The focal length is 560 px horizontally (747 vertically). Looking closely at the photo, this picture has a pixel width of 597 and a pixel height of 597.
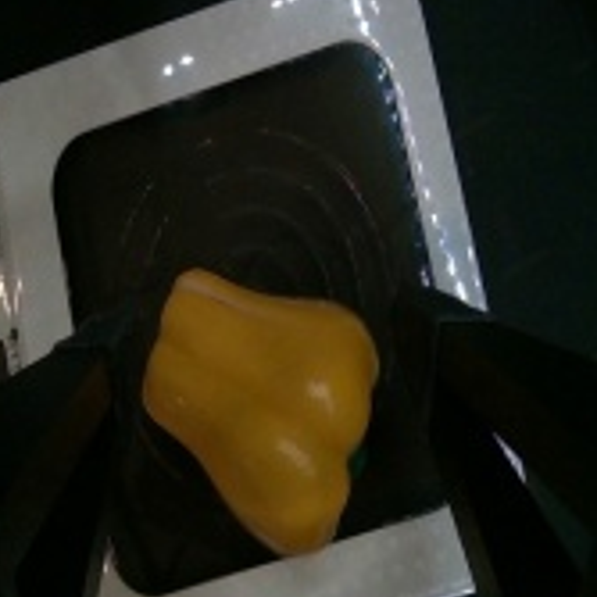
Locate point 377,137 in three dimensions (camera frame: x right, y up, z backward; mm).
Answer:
(27, 41, -192)

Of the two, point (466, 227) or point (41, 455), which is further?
point (466, 227)

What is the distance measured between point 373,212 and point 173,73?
0.077 m

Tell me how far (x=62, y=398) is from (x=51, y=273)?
9.9cm

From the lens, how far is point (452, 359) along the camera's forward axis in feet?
0.389

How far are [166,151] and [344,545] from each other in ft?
0.365

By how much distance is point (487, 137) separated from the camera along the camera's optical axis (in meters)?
0.201

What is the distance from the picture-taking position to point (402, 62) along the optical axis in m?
0.195

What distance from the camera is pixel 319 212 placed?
0.615 feet

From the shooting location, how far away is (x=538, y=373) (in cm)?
9.9

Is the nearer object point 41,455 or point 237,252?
point 41,455

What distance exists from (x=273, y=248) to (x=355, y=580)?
0.081m

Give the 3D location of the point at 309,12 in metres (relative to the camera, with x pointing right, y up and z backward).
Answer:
(0.004, 0.075, -0.193)

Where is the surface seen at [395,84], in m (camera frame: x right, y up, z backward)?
(0.033, 0.055, -0.194)

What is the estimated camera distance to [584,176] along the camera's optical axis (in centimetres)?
20.2

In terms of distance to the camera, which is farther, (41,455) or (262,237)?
(262,237)

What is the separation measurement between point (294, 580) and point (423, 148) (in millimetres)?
113

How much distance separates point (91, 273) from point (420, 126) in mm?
117

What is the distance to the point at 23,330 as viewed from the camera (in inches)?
7.01

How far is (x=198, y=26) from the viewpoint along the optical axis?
0.191 meters

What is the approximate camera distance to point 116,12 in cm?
19.6
